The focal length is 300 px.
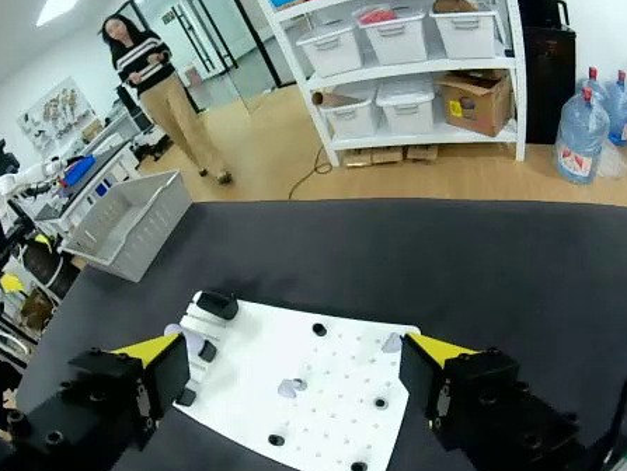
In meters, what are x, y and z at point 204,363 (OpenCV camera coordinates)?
(-0.128, 0.152, 0.310)

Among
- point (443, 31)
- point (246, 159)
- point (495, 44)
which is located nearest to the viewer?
point (443, 31)

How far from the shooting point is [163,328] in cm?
38.1

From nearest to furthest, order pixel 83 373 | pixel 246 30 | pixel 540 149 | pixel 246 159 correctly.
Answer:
pixel 83 373, pixel 540 149, pixel 246 159, pixel 246 30

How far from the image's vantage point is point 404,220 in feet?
1.175

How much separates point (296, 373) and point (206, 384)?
11.0cm

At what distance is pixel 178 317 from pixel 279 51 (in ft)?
11.725

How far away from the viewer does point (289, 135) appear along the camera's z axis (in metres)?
2.363

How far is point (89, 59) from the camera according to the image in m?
2.911

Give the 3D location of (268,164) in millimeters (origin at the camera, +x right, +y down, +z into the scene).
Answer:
(-333, -530, 2160)

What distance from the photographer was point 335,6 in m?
1.377

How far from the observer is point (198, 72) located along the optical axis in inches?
136.39

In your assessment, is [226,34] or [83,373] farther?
[226,34]

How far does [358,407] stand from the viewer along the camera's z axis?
227 millimetres

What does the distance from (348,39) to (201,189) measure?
5.451ft

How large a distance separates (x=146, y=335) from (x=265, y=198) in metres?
1.549

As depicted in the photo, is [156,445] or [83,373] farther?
[156,445]

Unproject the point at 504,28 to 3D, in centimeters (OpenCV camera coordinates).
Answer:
(105.8, -112.8, 106.9)

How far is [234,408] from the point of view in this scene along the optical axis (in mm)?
260

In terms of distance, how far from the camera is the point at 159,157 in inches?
134.35

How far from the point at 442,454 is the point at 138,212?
796 mm

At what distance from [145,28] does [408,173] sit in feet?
13.318

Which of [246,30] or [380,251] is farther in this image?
[246,30]
